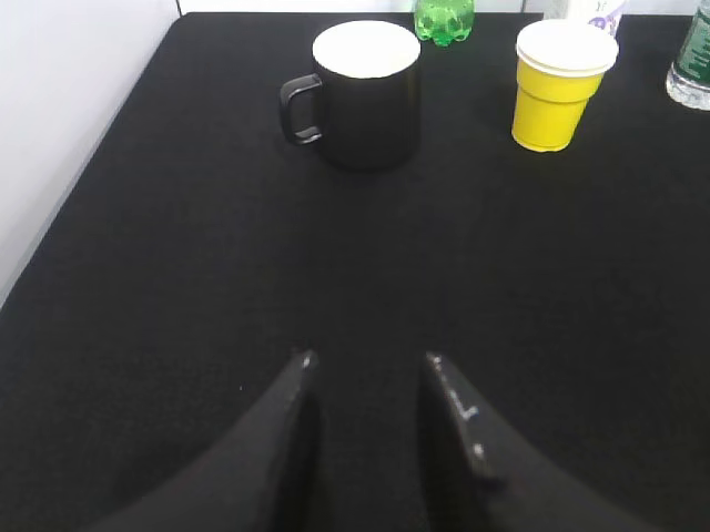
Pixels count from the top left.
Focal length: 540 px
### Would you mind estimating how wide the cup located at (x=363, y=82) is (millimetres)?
roughly 102 millimetres

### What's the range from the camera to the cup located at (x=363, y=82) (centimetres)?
roughly 37.6 centimetres

